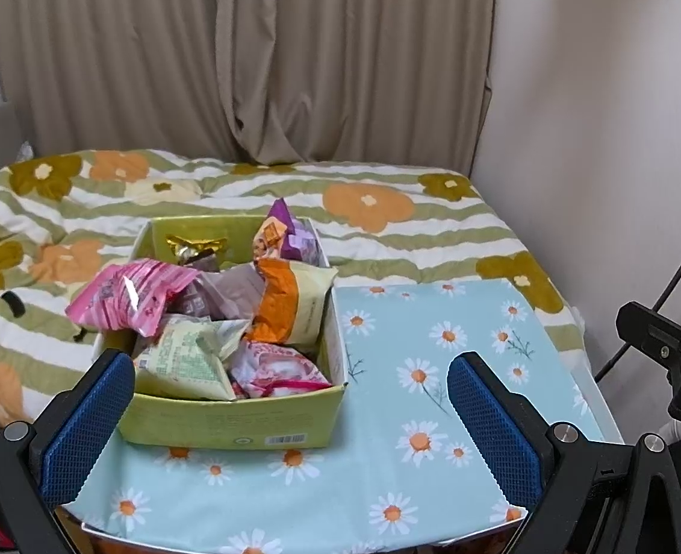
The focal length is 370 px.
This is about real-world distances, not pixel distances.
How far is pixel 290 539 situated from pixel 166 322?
258mm

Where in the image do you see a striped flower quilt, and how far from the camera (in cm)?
(371, 210), 114.3 cm

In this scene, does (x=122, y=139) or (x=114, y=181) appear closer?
(x=114, y=181)

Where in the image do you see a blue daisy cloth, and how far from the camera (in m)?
[413, 421], 0.431 m

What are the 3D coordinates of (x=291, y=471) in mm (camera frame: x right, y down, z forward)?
(-47, 215, 367)

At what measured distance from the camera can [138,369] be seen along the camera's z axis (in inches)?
11.83

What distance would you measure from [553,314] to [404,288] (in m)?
0.502

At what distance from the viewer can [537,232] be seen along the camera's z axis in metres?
1.183

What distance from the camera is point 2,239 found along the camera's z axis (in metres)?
0.737

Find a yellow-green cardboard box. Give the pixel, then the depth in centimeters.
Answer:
(232, 424), 32.5 centimeters

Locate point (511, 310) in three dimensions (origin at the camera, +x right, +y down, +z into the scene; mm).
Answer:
(302, 63, 604)

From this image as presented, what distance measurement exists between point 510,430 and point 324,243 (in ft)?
3.018

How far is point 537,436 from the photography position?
0.254 feet

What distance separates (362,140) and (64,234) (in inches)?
48.06

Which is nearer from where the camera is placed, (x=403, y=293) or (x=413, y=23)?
(x=403, y=293)

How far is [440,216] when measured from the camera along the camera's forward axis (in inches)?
45.93

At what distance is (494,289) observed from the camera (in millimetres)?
650

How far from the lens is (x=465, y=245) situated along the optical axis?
1.061 m

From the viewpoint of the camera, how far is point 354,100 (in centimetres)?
140.3

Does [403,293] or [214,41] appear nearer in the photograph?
[403,293]
